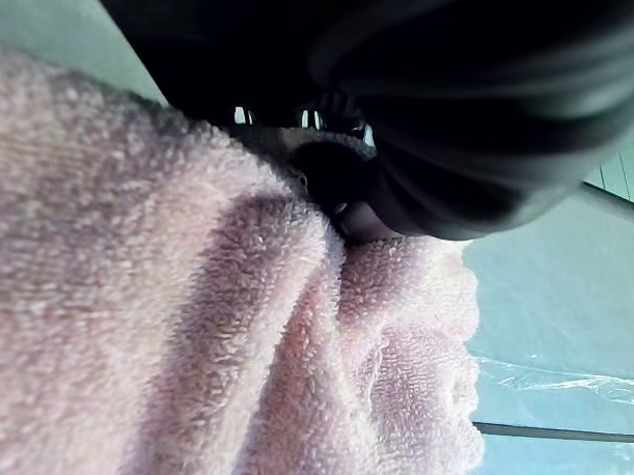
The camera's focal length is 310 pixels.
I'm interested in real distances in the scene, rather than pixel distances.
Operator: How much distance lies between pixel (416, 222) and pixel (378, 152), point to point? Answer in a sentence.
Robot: In the real scene, pixel (416, 222) and pixel (378, 152) are separated by 2.1 centimetres, point to point.
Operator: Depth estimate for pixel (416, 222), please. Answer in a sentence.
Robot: In this image, the depth of pixel (416, 222) is roughly 8.2 centimetres.
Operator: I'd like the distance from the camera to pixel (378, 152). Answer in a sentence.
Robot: Pixel (378, 152) has a depth from the camera of 7.6 centimetres.
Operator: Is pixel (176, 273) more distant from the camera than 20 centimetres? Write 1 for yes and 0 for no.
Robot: 0
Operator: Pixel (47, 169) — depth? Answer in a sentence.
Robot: The picture puts pixel (47, 169) at a depth of 6.5 centimetres.
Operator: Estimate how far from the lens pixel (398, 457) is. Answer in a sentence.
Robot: The camera sees pixel (398, 457) at a depth of 8.9 centimetres.
